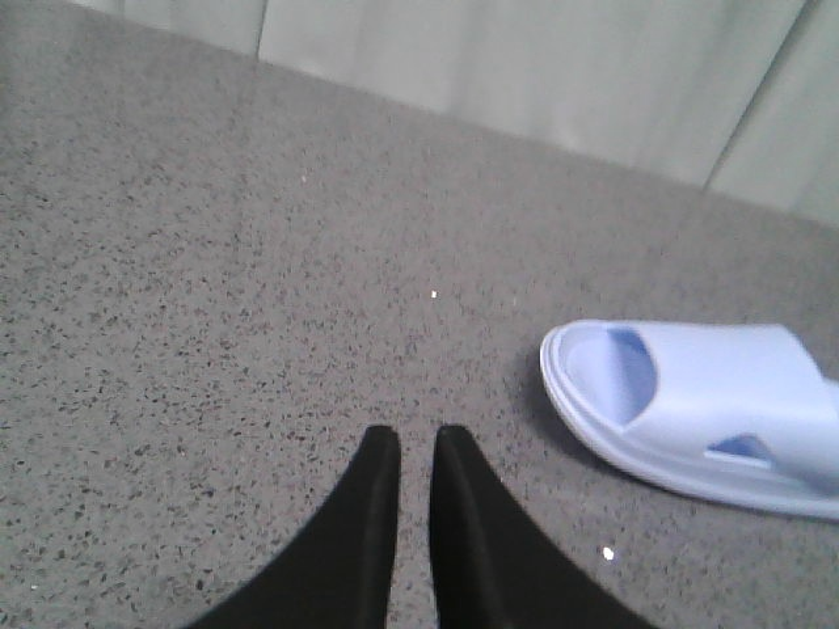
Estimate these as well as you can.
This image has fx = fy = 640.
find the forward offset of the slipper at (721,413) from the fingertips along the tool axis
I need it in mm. 149 mm
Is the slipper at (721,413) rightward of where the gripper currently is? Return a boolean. true
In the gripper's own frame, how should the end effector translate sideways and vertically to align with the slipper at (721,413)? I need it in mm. right by 134 mm and down by 79 mm
